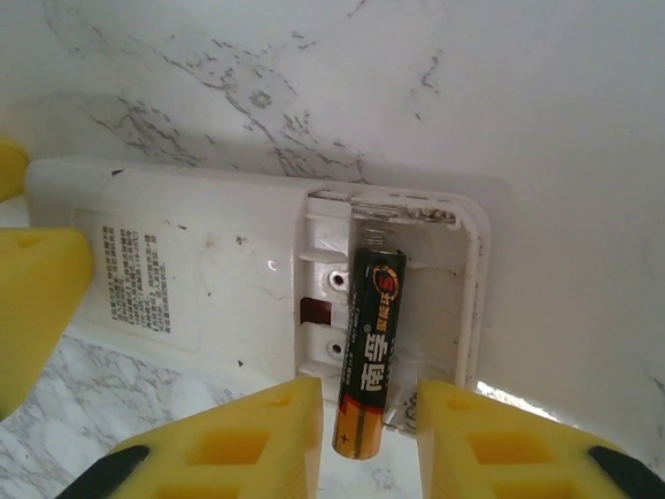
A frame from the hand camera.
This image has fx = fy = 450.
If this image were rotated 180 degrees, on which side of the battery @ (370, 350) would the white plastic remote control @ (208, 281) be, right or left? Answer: Right.
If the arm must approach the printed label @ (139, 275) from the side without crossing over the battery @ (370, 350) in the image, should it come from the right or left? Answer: Left.
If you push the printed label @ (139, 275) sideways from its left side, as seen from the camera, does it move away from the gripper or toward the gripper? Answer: Toward the gripper.
